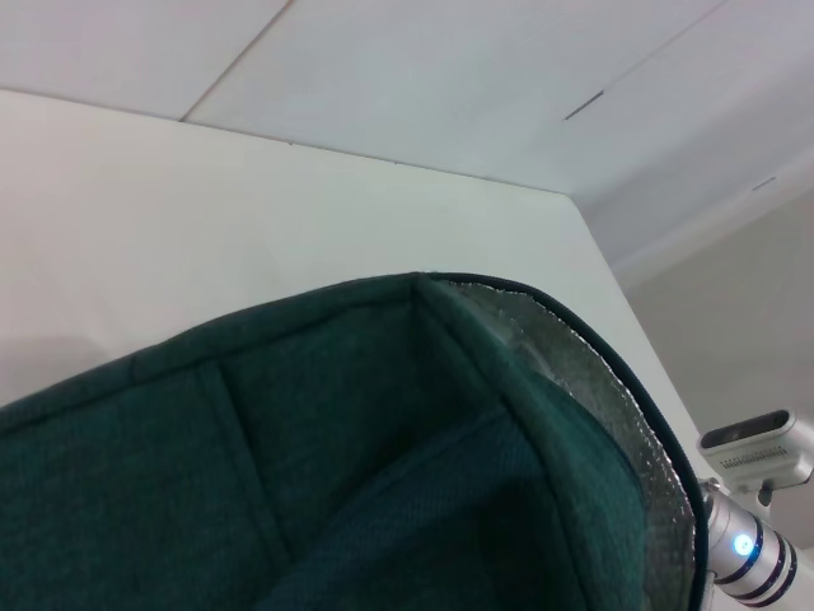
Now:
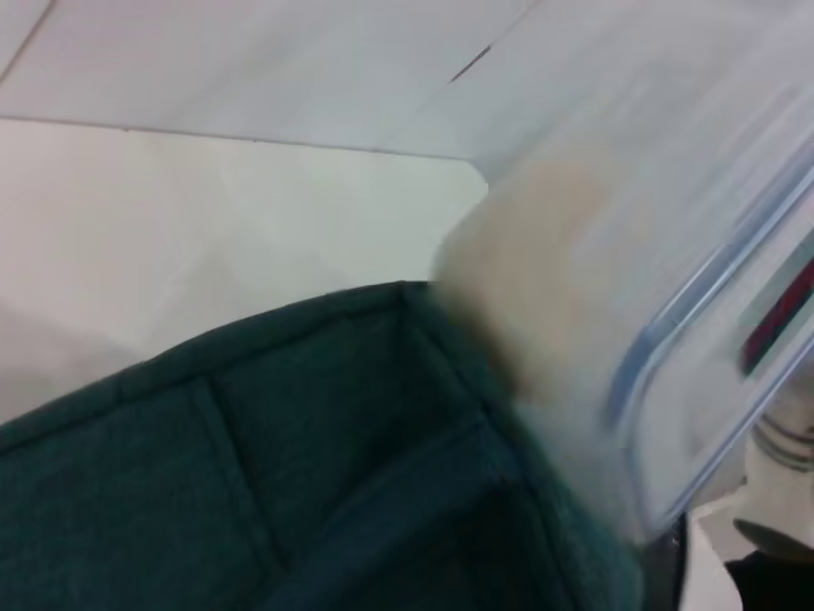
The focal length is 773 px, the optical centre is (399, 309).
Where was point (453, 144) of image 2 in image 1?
[557, 177]
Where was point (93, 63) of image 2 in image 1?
[278, 85]
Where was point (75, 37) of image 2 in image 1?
[270, 64]
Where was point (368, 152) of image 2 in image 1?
[480, 178]
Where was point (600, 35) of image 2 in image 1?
[706, 86]
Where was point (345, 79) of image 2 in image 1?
[473, 111]
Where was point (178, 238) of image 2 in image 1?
[325, 237]
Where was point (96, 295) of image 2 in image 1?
[263, 276]
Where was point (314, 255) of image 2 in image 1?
[431, 263]
